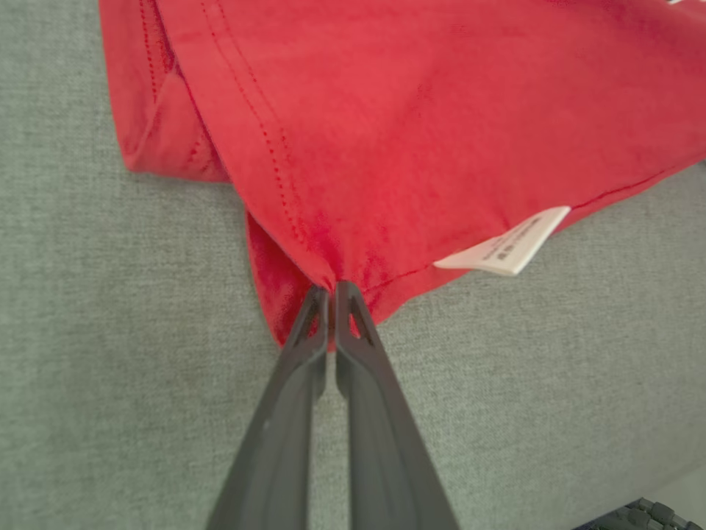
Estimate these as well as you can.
### Which object has the greater depth, the point at (408,260) or the point at (132,346)? Answer in a sentence.
The point at (408,260) is further.

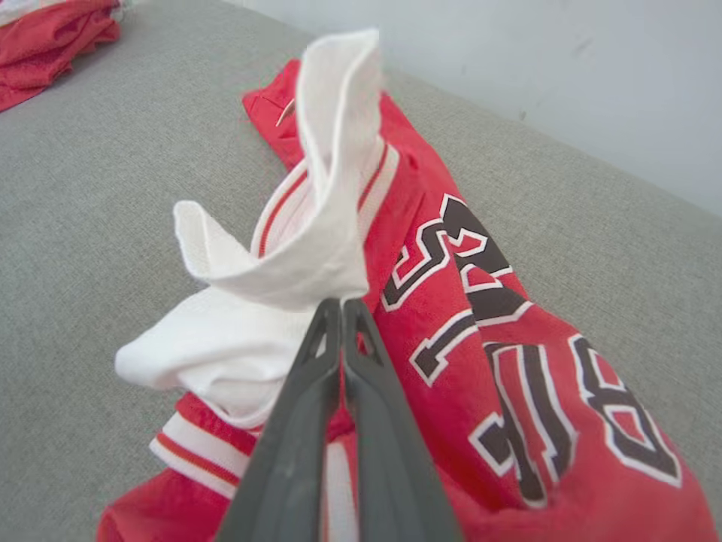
### Which object has the greater depth, the point at (660,348) or the point at (186,447)? Answer in a sentence.
The point at (660,348) is further.

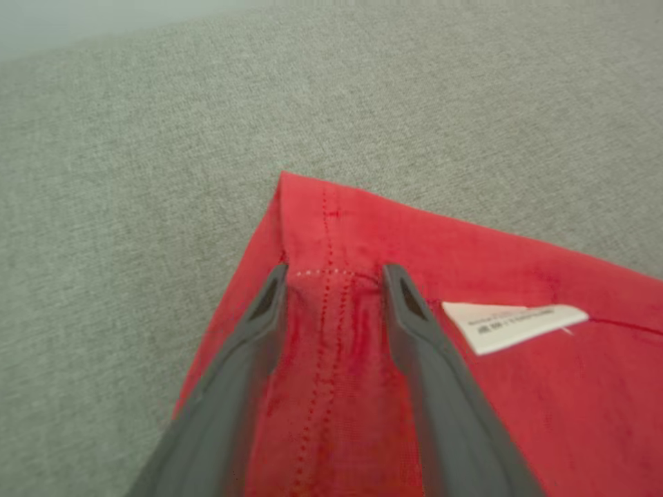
### Which object has the greater depth, the point at (28,471) or the point at (561,243)? Answer in a sentence.
The point at (561,243) is further.

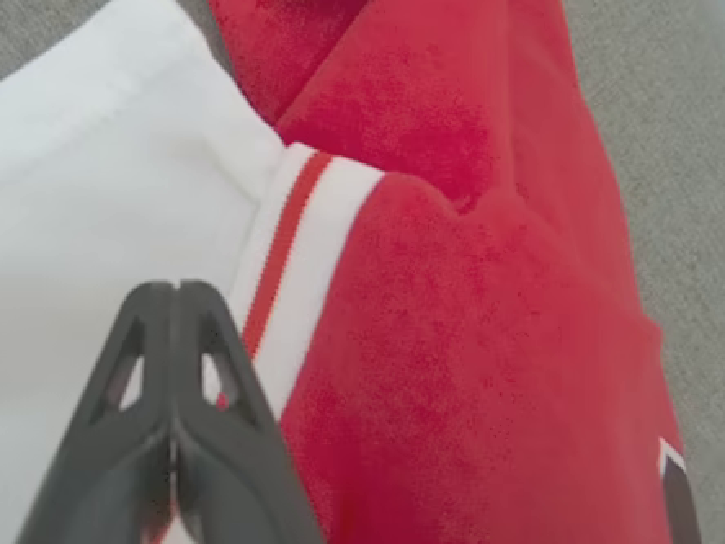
### Which object has the greater depth, the point at (518,474) or the point at (61,13)? Answer in a sentence.
The point at (61,13) is further.

